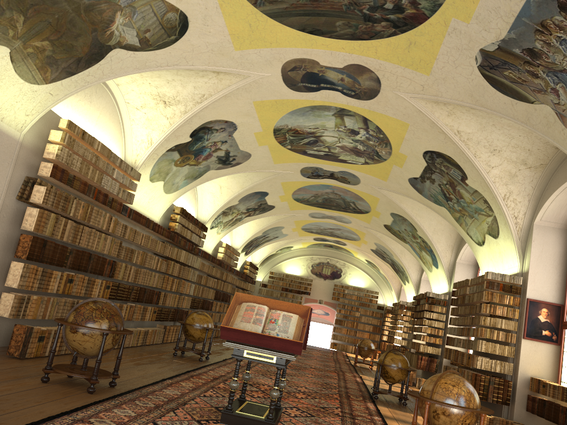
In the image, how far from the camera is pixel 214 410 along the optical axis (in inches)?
316

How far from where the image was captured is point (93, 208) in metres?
11.6

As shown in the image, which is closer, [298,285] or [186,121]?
[186,121]

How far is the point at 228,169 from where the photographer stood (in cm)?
1801

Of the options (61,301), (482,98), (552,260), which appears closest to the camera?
(482,98)

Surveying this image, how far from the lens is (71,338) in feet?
25.8

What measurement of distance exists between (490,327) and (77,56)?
41.6ft

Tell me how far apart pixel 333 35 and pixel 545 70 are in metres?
4.07

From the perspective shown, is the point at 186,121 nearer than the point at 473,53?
No

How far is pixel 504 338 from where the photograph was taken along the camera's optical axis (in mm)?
12057

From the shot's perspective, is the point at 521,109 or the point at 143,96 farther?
the point at 143,96

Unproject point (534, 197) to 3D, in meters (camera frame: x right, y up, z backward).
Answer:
(6.35, 0.63, -12.44)

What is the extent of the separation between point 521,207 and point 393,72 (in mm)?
5038

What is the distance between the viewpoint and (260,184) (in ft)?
67.8

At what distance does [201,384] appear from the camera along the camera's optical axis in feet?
33.8

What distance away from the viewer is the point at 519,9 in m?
7.40

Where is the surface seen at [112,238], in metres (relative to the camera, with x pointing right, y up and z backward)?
(-4.48, -0.43, -12.86)

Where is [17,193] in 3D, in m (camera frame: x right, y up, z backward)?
(-5.34, 0.57, -9.88)

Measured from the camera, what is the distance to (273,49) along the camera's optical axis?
1086 centimetres

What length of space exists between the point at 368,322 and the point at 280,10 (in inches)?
1184

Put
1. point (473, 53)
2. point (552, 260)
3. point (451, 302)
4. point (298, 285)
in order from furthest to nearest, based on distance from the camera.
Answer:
point (298, 285)
point (451, 302)
point (552, 260)
point (473, 53)

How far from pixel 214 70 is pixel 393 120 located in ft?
15.9

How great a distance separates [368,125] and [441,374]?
27.0 feet
